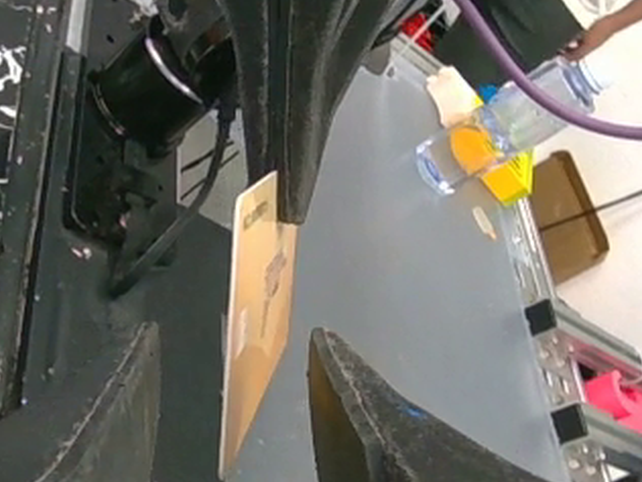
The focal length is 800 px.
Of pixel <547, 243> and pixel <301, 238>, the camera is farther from pixel <547, 243>.
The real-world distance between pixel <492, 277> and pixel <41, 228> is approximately 47.6 cm.
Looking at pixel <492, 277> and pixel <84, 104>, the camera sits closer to pixel <84, 104>.
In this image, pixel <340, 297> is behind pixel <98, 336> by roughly 17.0 cm.
